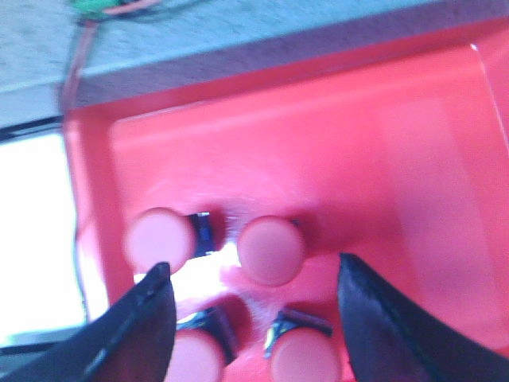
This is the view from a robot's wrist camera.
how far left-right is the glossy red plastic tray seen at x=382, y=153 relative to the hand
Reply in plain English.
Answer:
Compared with the fingertips, the glossy red plastic tray seen at x=382, y=153 sits off to the side by 9.1 cm to the right.
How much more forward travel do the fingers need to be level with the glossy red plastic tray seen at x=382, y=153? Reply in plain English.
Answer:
In the pointing direction, the distance still to close between the jaws and the glossy red plastic tray seen at x=382, y=153 is 17.8 cm.
